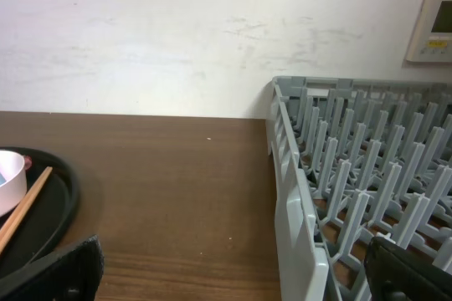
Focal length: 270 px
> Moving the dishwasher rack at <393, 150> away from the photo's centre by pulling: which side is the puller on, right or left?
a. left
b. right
b.
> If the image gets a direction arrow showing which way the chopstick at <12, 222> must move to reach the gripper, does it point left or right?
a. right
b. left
a.
